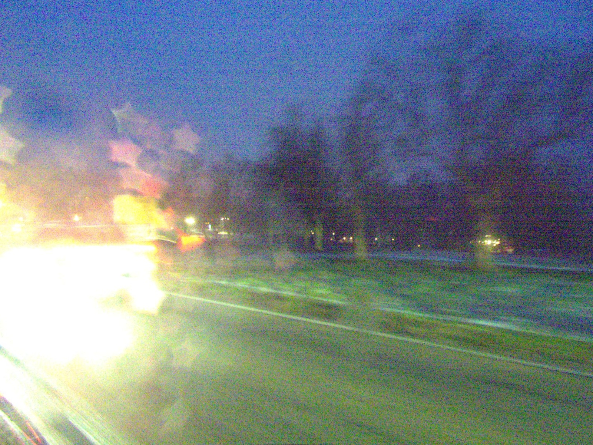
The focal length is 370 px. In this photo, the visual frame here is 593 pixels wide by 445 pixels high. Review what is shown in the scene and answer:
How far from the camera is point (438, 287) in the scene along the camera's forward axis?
9.07 meters

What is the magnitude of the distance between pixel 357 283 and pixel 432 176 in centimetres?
490

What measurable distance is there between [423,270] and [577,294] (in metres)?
5.15

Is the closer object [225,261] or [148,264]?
[148,264]

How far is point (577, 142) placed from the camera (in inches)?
528

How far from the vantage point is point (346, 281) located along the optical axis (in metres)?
10.3

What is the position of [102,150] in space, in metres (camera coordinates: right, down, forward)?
(-7.16, -2.58, 13.66)

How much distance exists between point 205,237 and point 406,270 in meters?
68.2

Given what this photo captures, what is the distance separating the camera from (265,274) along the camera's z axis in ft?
38.3

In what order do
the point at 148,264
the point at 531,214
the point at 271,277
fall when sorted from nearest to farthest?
the point at 148,264
the point at 271,277
the point at 531,214

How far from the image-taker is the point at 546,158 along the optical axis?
11.2 meters

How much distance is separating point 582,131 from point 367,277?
7454mm

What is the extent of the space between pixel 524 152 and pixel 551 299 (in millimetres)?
7474

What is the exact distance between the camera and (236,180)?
4013cm

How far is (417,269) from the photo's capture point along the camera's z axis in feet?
43.3

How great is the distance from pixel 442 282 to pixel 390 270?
3102 mm

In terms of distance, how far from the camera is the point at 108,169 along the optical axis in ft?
45.3

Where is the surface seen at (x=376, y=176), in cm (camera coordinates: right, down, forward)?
(317, -176, 1456)

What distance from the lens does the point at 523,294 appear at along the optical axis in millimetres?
7824

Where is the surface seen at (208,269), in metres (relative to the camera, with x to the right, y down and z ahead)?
(-3.35, 1.73, 14.13)

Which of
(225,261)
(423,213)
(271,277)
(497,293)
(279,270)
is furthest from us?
(225,261)

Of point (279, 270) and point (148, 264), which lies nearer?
point (148, 264)

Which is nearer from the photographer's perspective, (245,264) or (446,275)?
(446,275)
